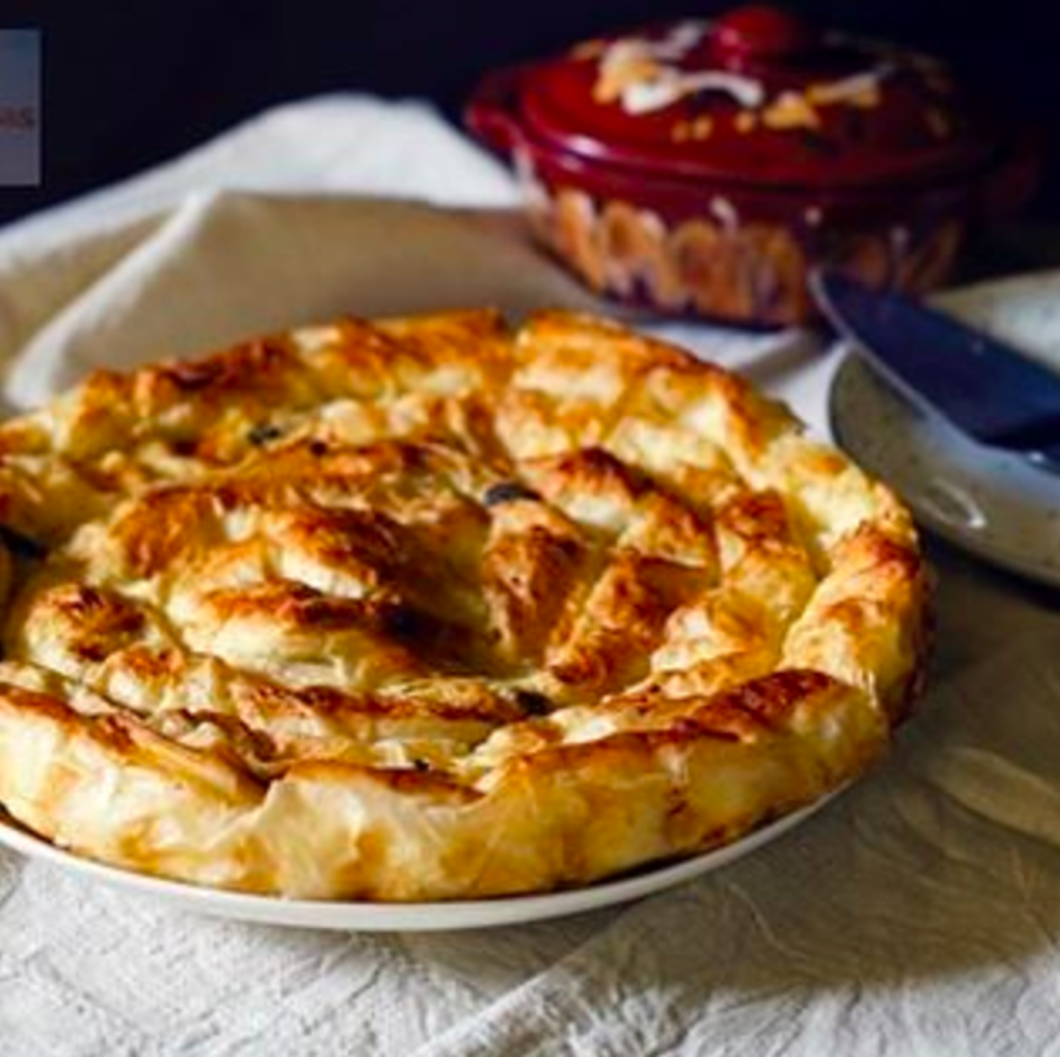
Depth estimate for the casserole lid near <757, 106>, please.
roughly 1.5 metres

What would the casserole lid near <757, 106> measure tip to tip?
roughly 0.2 metres

